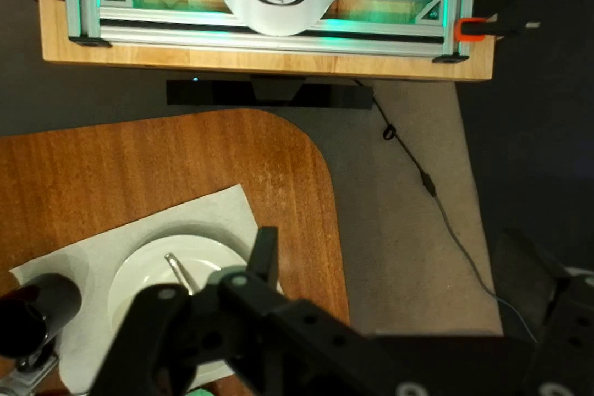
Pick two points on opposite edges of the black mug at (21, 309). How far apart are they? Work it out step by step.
True size ≈ 8.0 cm
Edge pixels: (2, 296), (57, 333)
Apparent size = √((57 - 2)² + (333 - 296)²) = 66 px
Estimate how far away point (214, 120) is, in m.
0.589
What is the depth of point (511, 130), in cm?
143.1
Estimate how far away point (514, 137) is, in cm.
143.5
